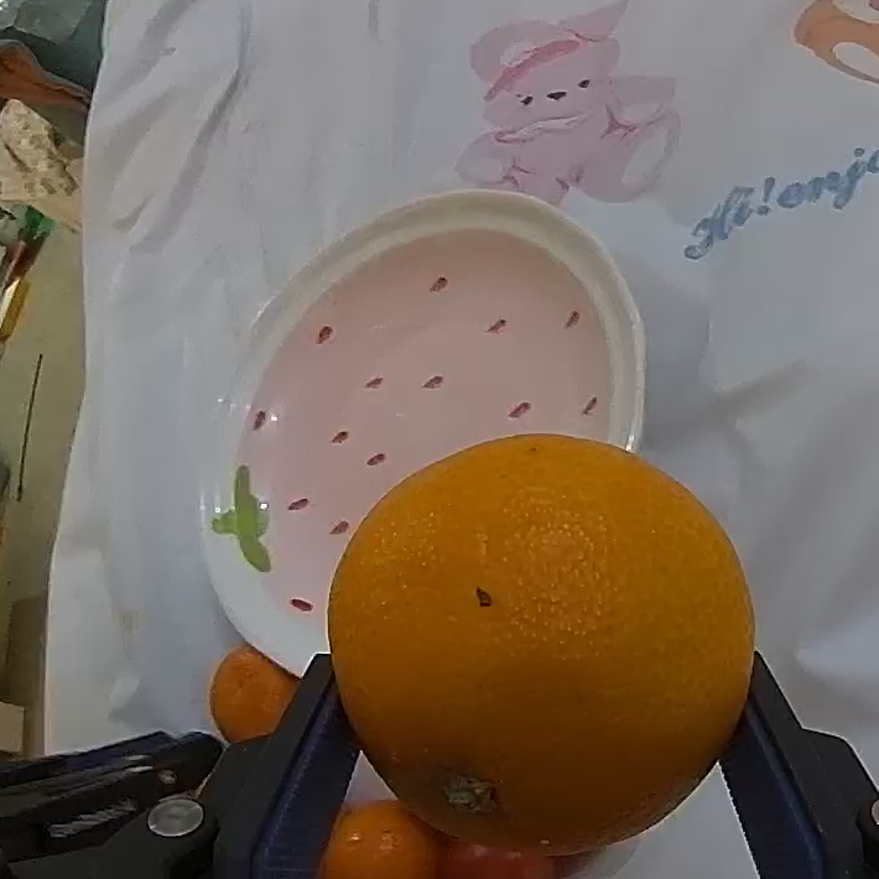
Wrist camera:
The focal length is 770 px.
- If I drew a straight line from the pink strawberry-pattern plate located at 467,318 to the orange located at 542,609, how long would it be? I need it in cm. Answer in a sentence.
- The orange located at 542,609 lies at a distance from the pink strawberry-pattern plate located at 467,318 of about 23.0 cm.
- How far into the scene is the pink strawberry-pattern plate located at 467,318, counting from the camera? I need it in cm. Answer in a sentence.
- Looking through the camera, the pink strawberry-pattern plate located at 467,318 is about 30.9 cm away.
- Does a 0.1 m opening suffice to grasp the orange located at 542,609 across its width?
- Yes.
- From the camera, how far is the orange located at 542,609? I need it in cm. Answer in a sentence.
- The distance from the camera to the orange located at 542,609 is 9.6 cm.
